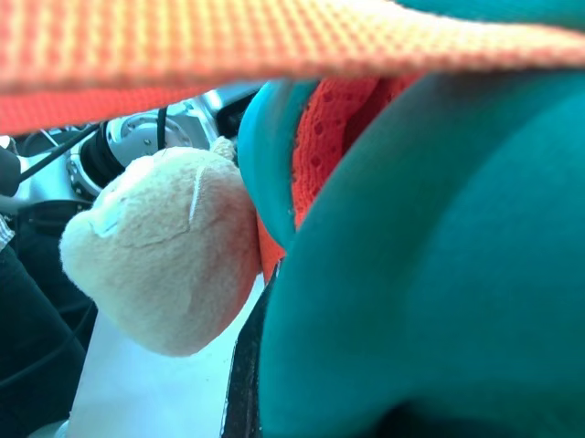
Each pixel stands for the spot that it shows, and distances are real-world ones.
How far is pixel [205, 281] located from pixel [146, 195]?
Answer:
Approximately 2.8 cm.
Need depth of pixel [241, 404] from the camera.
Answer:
I'd estimate 6.4 cm.
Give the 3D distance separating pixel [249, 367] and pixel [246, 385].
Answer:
About 0.3 cm.
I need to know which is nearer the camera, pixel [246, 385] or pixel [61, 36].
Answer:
I'd say pixel [61, 36].
